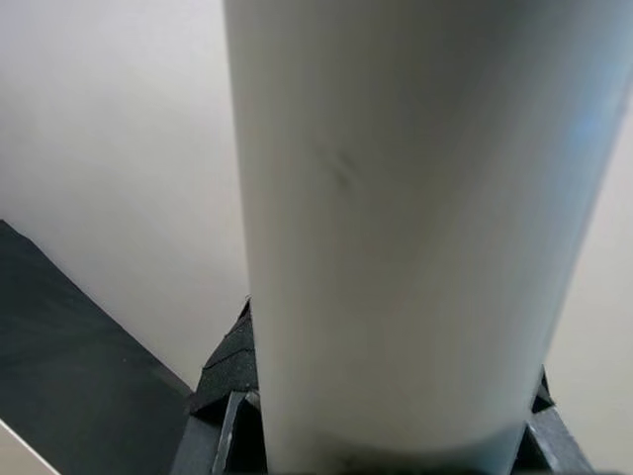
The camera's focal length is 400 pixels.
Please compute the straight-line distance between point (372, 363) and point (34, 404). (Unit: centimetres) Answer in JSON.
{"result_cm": 42.2}
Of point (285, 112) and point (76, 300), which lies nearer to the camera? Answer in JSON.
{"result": "point (285, 112)"}
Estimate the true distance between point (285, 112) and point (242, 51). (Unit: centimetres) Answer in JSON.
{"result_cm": 0.9}
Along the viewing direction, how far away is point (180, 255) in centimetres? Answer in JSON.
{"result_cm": 57.6}
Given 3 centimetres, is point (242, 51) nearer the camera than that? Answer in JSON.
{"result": false}
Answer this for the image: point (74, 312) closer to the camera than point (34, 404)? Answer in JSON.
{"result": false}
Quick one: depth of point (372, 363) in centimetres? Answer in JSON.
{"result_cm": 5.2}
